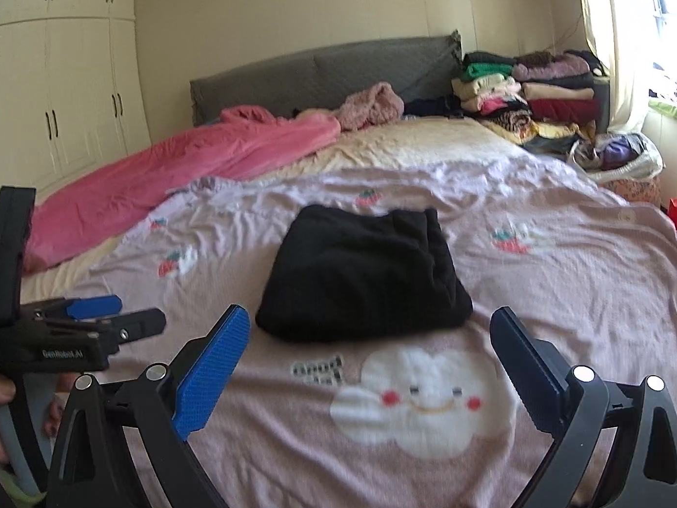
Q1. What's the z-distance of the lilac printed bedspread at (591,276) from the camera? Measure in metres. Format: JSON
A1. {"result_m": 0.287}

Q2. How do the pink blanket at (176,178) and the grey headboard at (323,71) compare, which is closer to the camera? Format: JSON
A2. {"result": "pink blanket"}

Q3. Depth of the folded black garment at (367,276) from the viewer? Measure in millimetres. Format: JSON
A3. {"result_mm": 276}

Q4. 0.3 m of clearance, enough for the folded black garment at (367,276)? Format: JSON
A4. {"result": true}

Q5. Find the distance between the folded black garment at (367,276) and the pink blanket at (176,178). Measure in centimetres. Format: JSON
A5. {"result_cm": 88.5}

